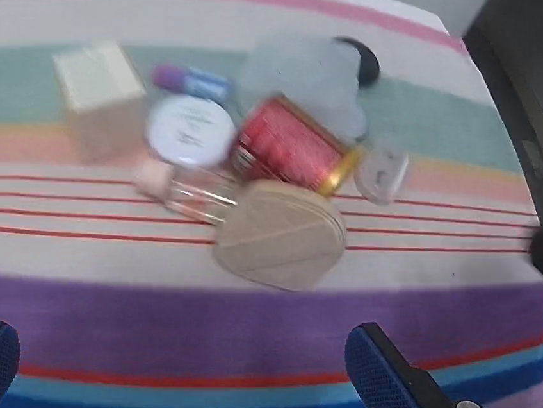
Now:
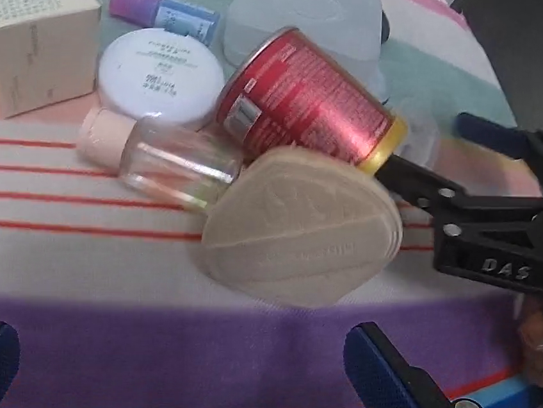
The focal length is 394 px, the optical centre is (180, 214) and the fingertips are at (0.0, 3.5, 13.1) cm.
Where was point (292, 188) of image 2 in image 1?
[268, 206]
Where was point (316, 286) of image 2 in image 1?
[294, 272]
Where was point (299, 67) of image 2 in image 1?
[277, 125]
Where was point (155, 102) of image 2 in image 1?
[185, 151]
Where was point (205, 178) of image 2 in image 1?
[219, 202]
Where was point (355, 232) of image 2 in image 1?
[311, 233]
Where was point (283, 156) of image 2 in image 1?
[260, 187]
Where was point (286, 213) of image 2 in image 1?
[266, 223]
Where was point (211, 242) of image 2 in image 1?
[222, 244]
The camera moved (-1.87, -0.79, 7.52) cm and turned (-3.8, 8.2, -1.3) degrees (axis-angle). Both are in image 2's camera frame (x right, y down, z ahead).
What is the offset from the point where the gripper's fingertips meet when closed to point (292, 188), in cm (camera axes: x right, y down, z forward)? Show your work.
In image 1: (268, 206)
Lens distortion: small
Corrected for the turn = (268, 206) rotated by (3.8, -8.2, 1.3) degrees = (211, 182)
Disparity in x = 211 − 292 = -81 px
Pixels from centre = 211 − 180 = 31 px
Depth = (focal length × move right − pixels from centre × move ahead) / disparity = (394 × (-1.87) − 31 × 7.52) / (-81) = (-736.78 − 233.12) / (-81) = -969.9 / (-81) = 12.0 cm
Right of the camera = (x − centre x) × depth / focal length = (292 − 180) × 12.0 / 394 = 3.4 cm
Down from the camera = (y − centre y) × depth / focal length = (188 − 214) × 12.0 / 394 = -0.8 cm
From the fingertips = (right, down, depth) − fingertips = (3.4, -0.8, 12.0) − (0.0, 3.5, 13.1) = (3.4, -4.3, -1.1) cm
Would the fingertips close on that exact spot? no
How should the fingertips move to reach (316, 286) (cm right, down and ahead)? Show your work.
In image 1: (294, 272)
Lens distortion: small
Corrected for the turn = (294, 272) rotated by (3.8, -8.2, 1.3) degrees = (233, 246)
Disparity in x = 233 − 316 = -83 px
Pixels from centre = 233 − 180 = 53 px
Depth = (focal length × move right − pixels from centre × move ahead) / disparity = (394 × (-1.87) − 53 × 7.52) / (-83) = (-736.78 − 398.56) / (-83) = -1135.34 / (-83) = 13.7 cm
Right of the camera ≈ 5.0 cm
Down from the camera ≈ 2.6 cm
From the fingertips = (right, down, depth) − fingertips = (5.0, 2.6, 13.7) − (0.0, 3.5, 13.1) = (5.0, -0.9, 0.6) cm
Would the fingertips close on that exact spot? maybe
